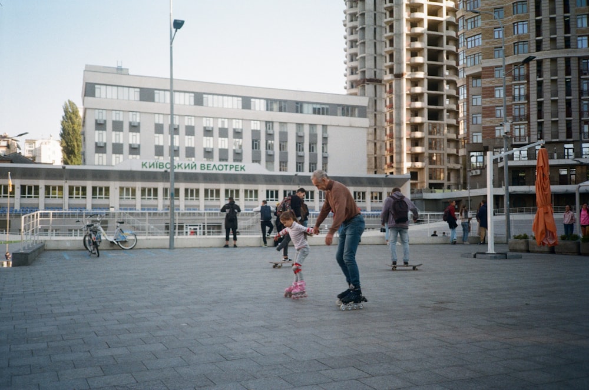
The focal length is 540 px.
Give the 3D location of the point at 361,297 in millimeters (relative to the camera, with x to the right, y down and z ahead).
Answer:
(884, 1343, 7016)

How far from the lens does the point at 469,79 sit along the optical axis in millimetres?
75250

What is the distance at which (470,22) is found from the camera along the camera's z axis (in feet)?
244

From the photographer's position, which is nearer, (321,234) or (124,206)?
(321,234)

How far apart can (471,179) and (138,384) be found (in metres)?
75.9

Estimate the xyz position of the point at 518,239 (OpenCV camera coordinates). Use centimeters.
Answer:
(814, 161, 1945)

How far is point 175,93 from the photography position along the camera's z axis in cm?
7269

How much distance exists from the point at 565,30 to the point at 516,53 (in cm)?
650

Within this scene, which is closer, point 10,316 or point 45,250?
point 10,316

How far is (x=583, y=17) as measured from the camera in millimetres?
66688

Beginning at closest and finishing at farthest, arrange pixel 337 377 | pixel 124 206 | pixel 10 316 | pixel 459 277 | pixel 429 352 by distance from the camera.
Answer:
1. pixel 337 377
2. pixel 429 352
3. pixel 10 316
4. pixel 459 277
5. pixel 124 206

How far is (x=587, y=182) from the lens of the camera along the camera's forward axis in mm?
20031

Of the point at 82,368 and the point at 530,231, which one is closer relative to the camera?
the point at 82,368

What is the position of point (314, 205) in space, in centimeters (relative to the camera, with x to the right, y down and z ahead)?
(265, 138, 6975)

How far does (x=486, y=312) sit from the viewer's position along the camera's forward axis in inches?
260

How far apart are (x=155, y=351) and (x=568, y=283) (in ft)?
25.6

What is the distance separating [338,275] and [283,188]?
2320 inches

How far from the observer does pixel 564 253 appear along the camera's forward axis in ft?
58.6

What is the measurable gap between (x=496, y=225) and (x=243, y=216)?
55.8 ft

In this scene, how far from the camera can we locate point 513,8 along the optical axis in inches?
2717

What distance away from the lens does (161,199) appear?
215ft

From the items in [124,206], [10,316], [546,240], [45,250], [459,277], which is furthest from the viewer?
[124,206]

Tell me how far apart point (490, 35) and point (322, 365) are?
7465cm
